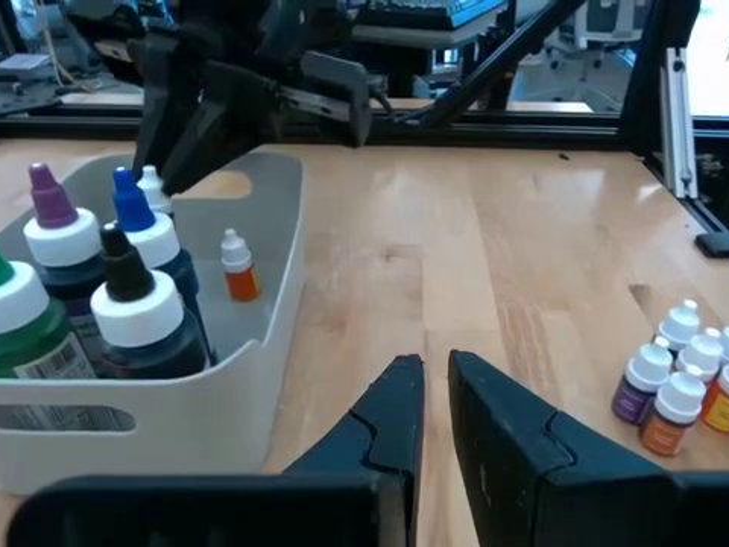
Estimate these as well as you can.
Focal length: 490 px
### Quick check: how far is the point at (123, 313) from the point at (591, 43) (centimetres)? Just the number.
341.8

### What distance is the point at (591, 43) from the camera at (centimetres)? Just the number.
291.9

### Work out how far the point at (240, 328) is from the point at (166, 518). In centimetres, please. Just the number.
26.9

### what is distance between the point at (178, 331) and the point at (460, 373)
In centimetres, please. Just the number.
12.3

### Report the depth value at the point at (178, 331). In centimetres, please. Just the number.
18.1

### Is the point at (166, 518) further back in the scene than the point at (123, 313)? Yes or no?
No

